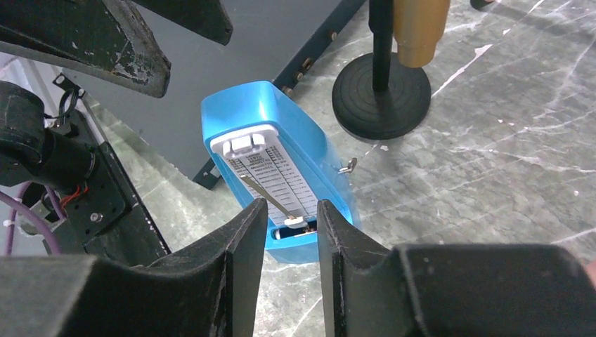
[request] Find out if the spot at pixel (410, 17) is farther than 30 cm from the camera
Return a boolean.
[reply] false
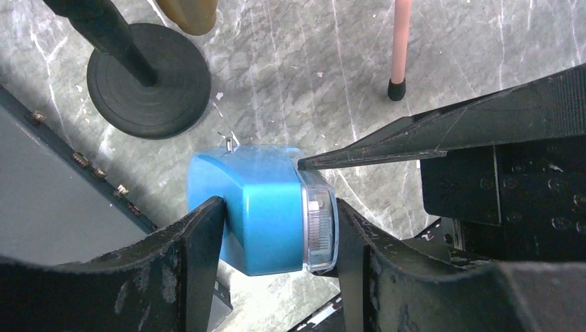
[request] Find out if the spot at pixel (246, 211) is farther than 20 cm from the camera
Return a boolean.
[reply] false
